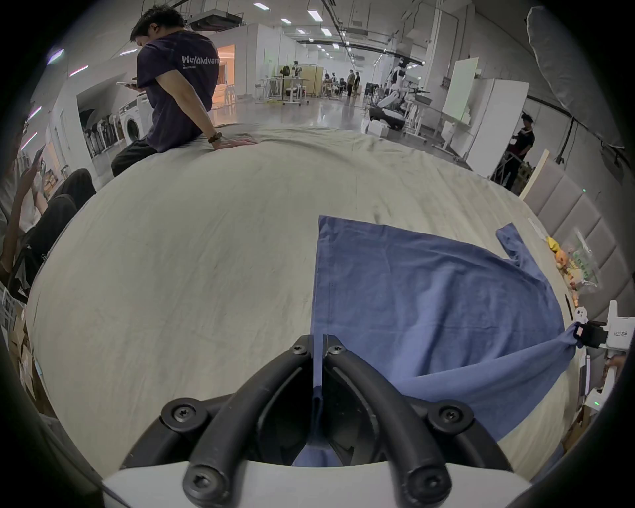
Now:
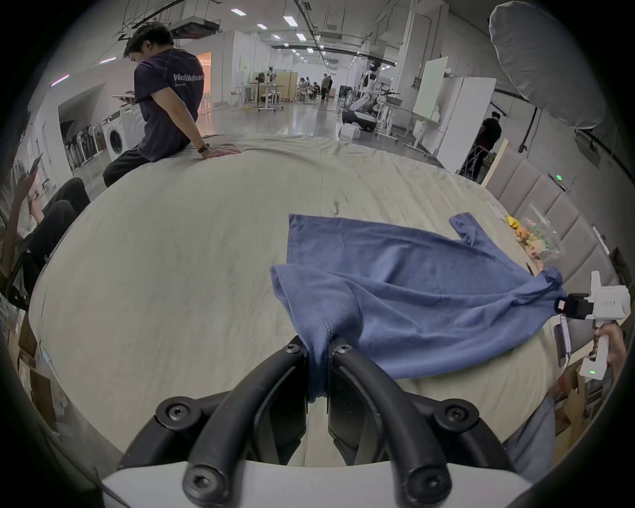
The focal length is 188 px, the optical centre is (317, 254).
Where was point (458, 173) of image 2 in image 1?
[489, 179]
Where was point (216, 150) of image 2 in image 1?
[229, 141]
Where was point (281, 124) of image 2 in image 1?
[306, 118]
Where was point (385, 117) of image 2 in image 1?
[413, 116]
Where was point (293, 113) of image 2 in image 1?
[319, 108]
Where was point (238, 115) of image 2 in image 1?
[262, 108]
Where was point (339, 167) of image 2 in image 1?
[375, 166]
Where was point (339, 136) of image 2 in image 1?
[367, 132]
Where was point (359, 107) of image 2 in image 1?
[387, 105]
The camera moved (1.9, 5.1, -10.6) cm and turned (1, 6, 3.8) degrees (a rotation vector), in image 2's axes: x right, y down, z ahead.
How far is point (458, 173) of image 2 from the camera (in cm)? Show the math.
Same point in image 1: (489, 179)
Lens distortion: too large to triangulate
Depth by eye: about 204.5 cm
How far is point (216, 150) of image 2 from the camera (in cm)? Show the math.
Same point in image 1: (229, 141)
Lens distortion: too large to triangulate
Depth by eye: about 60.9 cm
